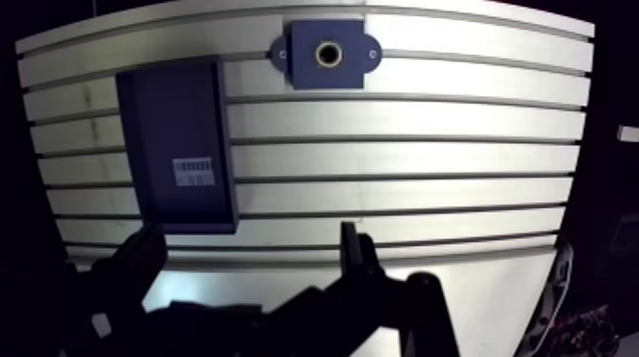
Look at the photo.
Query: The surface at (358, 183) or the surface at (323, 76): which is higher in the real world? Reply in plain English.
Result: The surface at (323, 76) is higher.
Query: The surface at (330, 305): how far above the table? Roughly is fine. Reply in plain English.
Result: It's 331mm up.
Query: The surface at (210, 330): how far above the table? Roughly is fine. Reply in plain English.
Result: Its height is 339mm.
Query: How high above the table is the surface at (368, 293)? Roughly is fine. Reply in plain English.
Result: Its height is 319mm.
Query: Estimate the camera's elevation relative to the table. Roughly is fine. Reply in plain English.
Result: The camera is at 408mm.
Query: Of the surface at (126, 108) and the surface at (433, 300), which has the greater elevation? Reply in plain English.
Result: The surface at (433, 300) is higher.
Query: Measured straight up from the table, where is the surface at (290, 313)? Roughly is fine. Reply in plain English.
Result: It's 335mm up.
